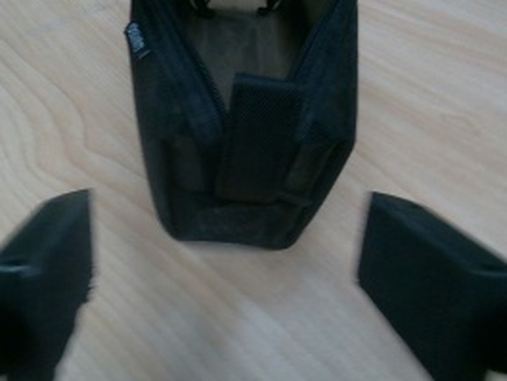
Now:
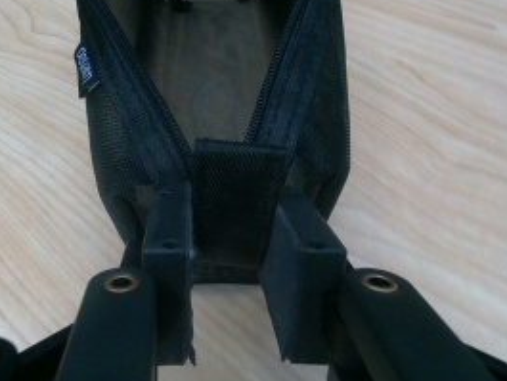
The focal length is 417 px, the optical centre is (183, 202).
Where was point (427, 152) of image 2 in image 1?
out of view
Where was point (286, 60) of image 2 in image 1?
moved
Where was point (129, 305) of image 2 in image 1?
on the gripper
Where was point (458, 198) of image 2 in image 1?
out of view
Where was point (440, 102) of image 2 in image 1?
out of view
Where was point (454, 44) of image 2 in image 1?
out of view
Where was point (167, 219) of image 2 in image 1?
on the gripper
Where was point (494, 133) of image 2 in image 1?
out of view
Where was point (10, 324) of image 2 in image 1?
out of view
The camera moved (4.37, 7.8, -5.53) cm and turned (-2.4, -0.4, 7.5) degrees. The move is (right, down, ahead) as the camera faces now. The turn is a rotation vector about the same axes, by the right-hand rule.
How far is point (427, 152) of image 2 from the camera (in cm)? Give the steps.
In image 1: out of view, so can't triangulate
Depth by eye: about 17.9 cm
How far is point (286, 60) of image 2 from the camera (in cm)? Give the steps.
In image 1: it moved, so can't triangulate
Depth by eye: about 9.4 cm
